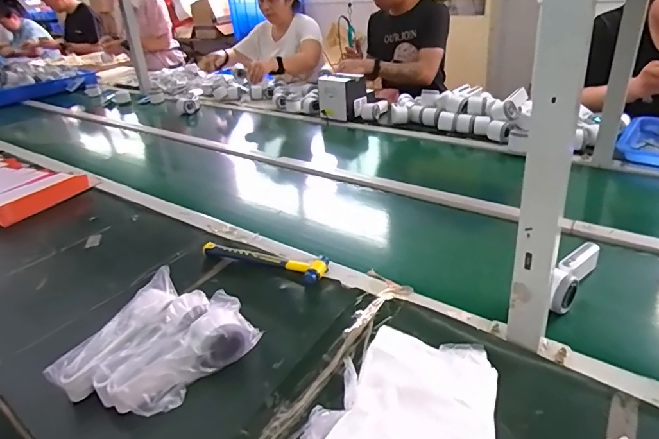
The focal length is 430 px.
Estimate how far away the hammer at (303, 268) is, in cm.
76.4
